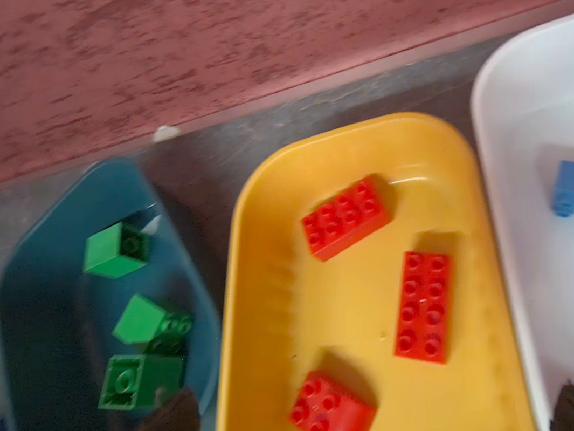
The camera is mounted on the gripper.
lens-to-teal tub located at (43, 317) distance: 15.1 inches
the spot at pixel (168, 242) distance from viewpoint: 15.1 inches
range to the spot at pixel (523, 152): 9.0 inches
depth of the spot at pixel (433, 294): 8.5 inches
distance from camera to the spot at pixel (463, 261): 9.1 inches
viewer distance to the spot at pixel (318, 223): 11.0 inches
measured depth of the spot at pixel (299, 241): 11.8 inches
